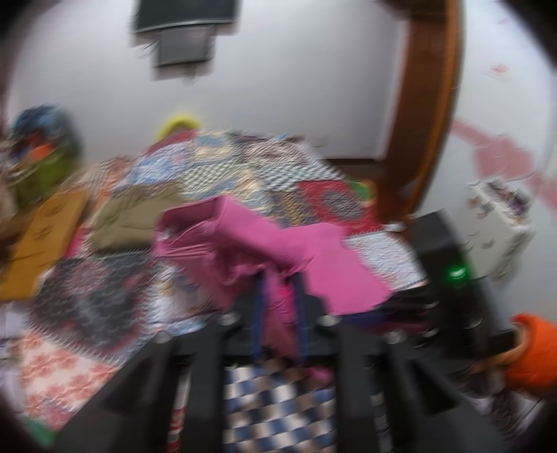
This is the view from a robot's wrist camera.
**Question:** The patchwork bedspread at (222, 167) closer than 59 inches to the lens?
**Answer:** yep

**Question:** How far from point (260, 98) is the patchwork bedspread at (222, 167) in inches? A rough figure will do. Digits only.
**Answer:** 45

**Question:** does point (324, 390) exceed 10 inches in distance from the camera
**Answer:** nope

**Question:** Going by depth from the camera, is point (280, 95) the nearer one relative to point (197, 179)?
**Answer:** nope

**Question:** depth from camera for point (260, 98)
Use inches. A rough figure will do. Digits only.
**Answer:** 58

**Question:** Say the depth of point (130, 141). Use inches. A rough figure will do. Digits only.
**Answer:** 49

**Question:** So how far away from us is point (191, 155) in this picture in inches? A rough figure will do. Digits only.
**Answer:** 27

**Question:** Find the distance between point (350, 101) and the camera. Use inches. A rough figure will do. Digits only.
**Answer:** 68

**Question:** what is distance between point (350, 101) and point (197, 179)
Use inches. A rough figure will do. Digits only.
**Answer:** 70

